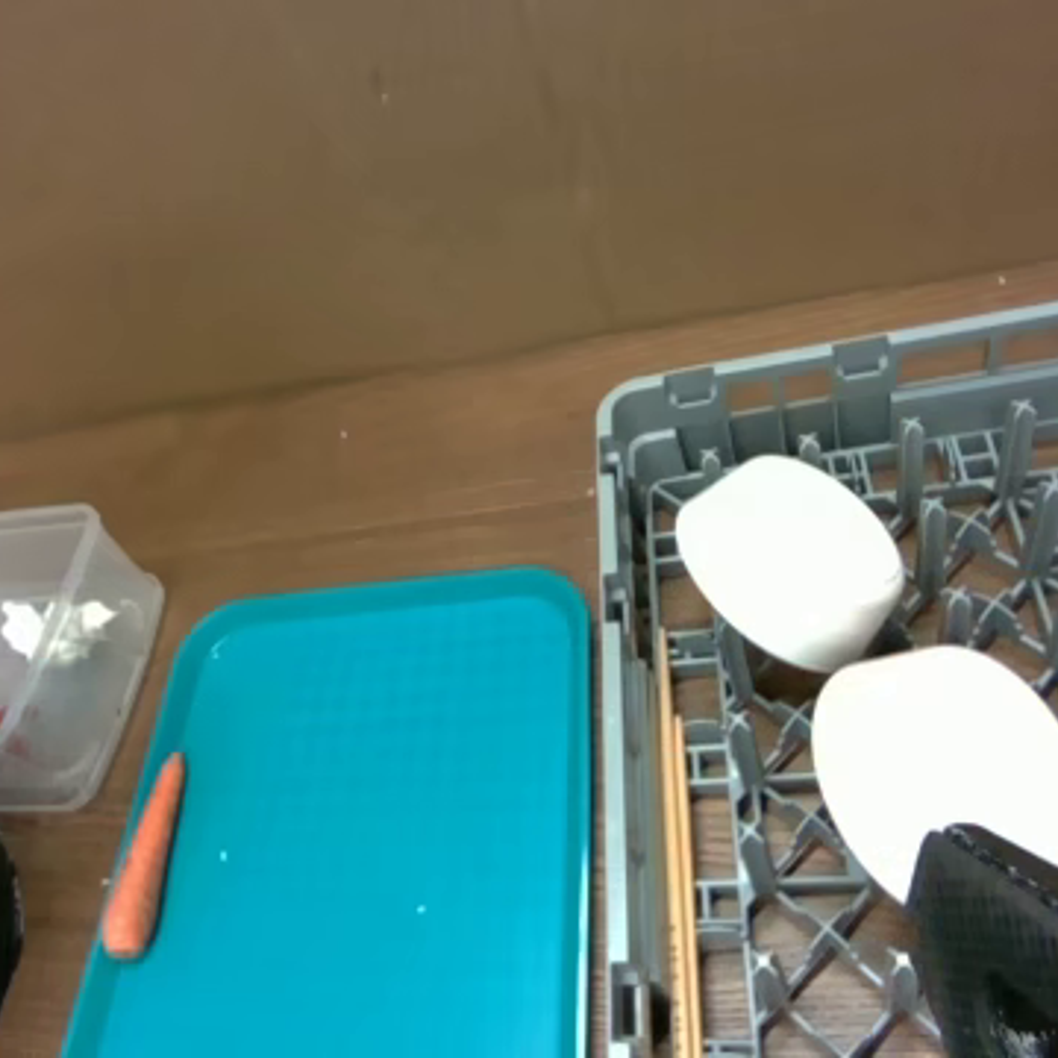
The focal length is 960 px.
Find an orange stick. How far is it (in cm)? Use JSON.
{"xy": [130, 921], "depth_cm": 56.4}
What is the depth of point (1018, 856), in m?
0.082
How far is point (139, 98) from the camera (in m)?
0.632
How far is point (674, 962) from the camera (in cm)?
45.7
